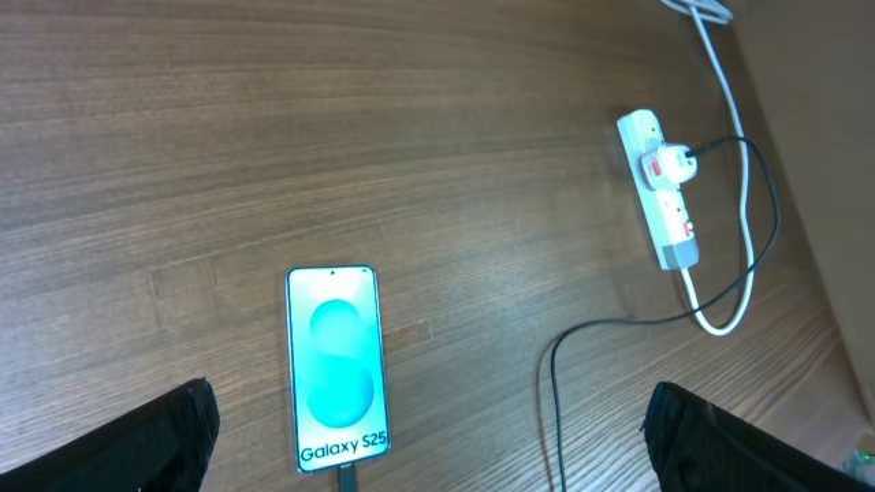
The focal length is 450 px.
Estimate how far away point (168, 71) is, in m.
0.323
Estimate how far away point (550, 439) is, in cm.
41.8
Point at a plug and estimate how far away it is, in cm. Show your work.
Pixel: (670, 168)
Edges: (643, 168), (696, 164)
Size in the image = √((696 - 643)² + (168 - 164)²) = 53 px
True size ≈ 6.2 cm
Depth = focal length × true size / size in the image = 450 × 6.2 / 53 = 52.6 cm
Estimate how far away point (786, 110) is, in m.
0.747
